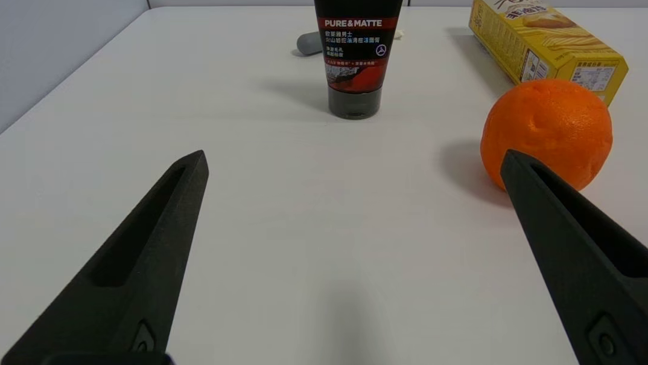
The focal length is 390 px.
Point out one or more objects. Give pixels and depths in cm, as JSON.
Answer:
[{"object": "black tube", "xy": [356, 36], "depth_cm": 30.4}]

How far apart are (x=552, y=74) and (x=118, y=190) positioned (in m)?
0.350

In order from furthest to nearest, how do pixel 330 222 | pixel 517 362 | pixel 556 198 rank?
pixel 330 222
pixel 517 362
pixel 556 198

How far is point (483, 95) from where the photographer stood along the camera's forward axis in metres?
0.378

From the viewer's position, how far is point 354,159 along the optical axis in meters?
0.306

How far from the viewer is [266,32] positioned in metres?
0.514

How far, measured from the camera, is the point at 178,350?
19.3 cm

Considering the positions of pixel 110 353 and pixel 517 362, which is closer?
pixel 110 353

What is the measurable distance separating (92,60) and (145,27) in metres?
0.108

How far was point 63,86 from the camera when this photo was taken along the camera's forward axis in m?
0.412

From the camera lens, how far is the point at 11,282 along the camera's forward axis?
0.741 feet

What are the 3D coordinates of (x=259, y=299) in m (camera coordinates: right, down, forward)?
(-0.035, 0.064, 0.214)

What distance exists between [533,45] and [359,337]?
29.4 cm

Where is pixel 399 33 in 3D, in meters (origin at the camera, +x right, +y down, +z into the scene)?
(0.098, -0.194, 0.503)

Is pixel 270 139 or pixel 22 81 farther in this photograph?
pixel 22 81

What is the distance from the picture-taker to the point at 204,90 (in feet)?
1.299

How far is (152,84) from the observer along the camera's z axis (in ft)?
1.345

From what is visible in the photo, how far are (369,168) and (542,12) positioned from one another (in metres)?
0.256
